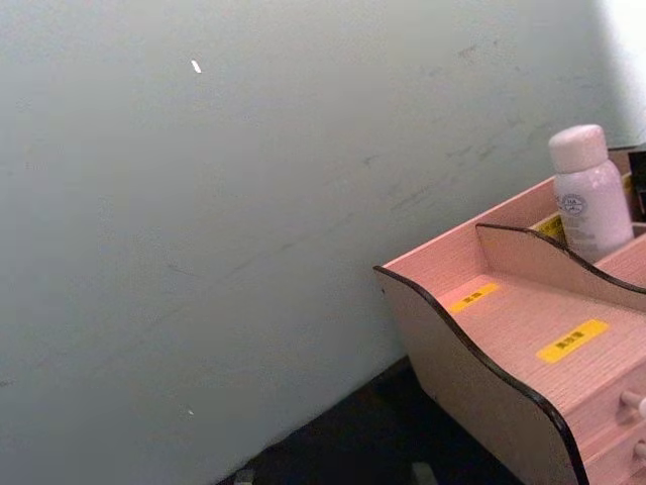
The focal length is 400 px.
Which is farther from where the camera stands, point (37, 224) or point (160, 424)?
point (160, 424)

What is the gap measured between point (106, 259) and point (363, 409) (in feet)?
1.001

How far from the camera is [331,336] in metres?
0.449

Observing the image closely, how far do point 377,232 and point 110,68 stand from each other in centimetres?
30.5

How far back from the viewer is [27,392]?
0.357 meters

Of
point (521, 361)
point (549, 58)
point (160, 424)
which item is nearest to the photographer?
point (521, 361)

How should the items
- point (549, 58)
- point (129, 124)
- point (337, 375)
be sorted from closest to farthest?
point (129, 124) < point (337, 375) < point (549, 58)

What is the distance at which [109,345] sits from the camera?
37.3cm

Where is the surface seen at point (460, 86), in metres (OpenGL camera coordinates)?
(0.161, 0.177, -0.468)

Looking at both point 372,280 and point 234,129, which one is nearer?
point 234,129

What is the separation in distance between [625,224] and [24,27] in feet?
1.776

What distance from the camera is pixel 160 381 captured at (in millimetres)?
393

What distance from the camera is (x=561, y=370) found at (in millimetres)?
286

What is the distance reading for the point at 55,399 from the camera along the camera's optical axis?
0.364 metres

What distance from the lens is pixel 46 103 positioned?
333 millimetres

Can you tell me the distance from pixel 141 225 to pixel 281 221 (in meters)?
0.133

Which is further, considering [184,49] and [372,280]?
[372,280]

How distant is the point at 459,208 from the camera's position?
483mm

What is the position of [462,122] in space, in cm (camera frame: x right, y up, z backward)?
(16.6, 13.6, -47.6)

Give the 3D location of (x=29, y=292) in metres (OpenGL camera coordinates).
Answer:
(-0.260, -0.049, -0.347)

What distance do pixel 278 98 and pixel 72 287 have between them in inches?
10.32

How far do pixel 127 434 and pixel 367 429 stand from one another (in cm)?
24.1

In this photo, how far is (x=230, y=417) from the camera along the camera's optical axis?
1.380 ft
